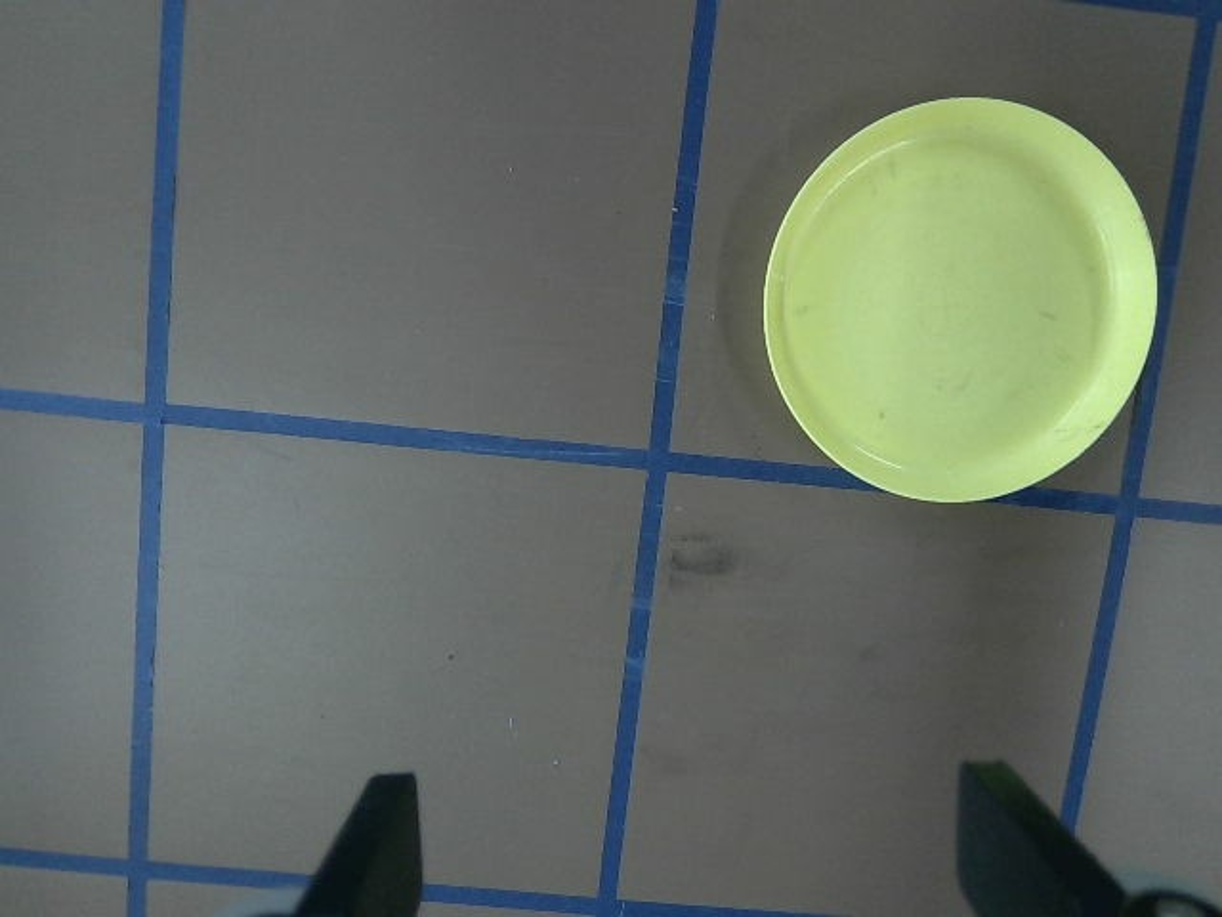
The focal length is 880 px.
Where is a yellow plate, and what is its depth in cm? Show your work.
Position in the image: (961, 291)
Opposite edges: (817, 443), (1104, 155)
Size in pixels = sqrt((1104 - 817)^2 + (443 - 155)^2) = 407 px
Actual size: about 18.4 cm
Depth = focal length * actual size / size in pixels = 880 * 18.4 / 407 = 39.8 cm
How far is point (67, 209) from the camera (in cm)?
41.1
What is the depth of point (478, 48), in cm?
40.6
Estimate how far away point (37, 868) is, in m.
0.455
